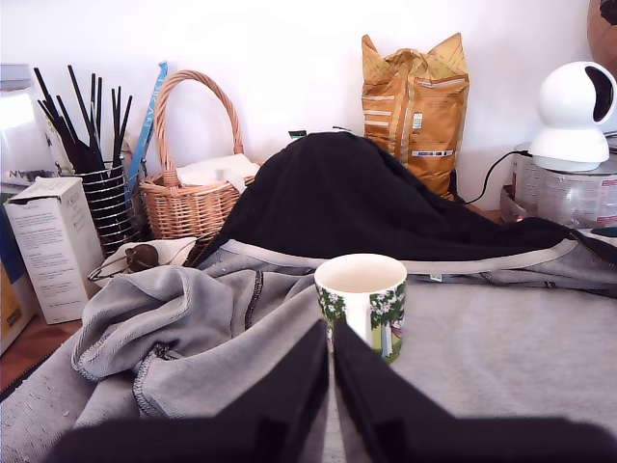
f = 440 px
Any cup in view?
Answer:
Yes
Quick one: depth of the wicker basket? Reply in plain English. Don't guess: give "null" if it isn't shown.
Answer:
From the viewpoint of this photo, the wicker basket is 60.3 centimetres away.
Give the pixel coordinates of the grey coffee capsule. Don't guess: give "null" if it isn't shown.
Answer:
null
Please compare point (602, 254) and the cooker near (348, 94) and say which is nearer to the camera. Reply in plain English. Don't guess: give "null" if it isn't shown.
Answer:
null
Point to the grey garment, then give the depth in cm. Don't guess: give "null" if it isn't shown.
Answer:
(174, 327), 38.8 centimetres
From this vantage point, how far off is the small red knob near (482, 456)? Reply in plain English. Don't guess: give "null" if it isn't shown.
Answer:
null
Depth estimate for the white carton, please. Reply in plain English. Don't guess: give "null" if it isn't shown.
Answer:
From the viewpoint of this photo, the white carton is 46.4 centimetres away.
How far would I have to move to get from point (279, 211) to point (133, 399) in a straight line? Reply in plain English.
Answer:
A straight line from point (279, 211) to point (133, 399) would be 28.5 centimetres long.
